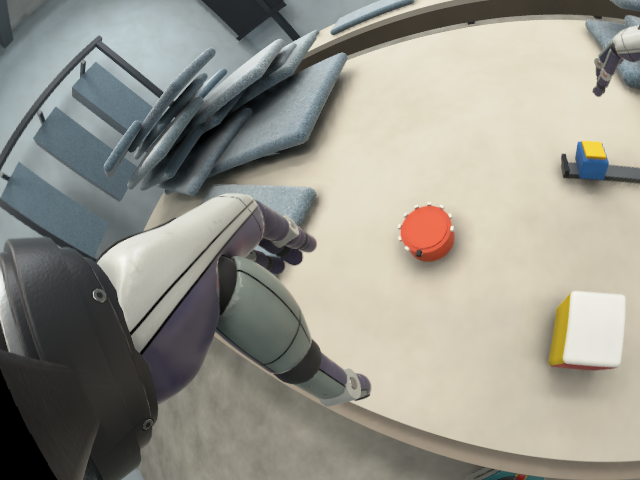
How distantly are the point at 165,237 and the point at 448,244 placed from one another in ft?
1.38

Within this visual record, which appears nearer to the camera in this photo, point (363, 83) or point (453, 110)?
point (453, 110)

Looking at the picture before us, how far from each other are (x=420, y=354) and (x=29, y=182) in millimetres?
2869

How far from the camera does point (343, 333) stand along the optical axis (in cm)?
46.8

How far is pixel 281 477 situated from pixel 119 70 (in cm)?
453.7

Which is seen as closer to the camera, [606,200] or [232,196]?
[232,196]

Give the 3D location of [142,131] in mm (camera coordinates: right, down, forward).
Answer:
(-835, -510, 960)

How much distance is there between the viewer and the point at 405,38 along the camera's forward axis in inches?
105.69

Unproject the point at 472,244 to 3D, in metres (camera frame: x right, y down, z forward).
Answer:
(0.263, 0.008, 0.399)

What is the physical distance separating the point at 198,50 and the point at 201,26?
522 mm

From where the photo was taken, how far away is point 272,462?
1189 millimetres

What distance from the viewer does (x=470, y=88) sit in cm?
55.3

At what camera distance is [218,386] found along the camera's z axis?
1744 mm

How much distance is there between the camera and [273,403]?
1.41 metres

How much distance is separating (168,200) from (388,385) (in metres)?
1.96

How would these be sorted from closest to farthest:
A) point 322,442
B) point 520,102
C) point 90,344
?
point 90,344, point 520,102, point 322,442

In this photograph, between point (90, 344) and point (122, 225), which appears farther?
point (122, 225)

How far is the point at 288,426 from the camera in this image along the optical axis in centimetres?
127.6

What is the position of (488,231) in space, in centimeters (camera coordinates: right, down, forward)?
(29.3, -1.5, 39.0)

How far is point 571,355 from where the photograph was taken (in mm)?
175

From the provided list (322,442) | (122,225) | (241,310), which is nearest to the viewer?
(241,310)

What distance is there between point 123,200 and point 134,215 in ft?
0.81

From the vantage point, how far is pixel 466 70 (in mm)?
592
